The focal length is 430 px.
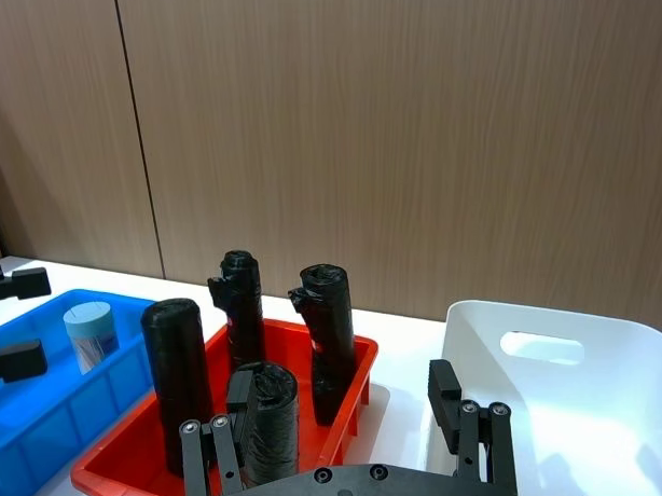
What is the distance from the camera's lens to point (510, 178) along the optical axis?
530 mm

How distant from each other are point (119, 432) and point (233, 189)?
0.40 metres

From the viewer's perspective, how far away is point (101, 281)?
753 mm

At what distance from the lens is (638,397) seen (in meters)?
0.40

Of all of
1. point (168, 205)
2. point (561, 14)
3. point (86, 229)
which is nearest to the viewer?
point (561, 14)

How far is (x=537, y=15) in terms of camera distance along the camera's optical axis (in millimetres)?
460

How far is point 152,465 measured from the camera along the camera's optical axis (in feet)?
1.23

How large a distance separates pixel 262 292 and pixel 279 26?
40.0 cm

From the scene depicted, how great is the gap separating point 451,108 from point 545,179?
0.14 m

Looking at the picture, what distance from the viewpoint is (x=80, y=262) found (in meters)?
0.81

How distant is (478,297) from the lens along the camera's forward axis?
60.1 cm

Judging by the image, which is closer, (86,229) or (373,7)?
(373,7)

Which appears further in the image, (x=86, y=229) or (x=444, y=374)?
(x=86, y=229)

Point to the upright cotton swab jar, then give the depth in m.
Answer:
(88, 336), 0.475 m

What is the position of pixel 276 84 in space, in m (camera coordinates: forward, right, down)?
(0.575, -0.074, -0.223)

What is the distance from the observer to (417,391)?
487 millimetres

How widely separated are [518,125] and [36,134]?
76.5 cm

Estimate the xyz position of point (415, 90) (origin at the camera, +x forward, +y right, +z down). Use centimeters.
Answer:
(52.5, 10.5, -19.7)
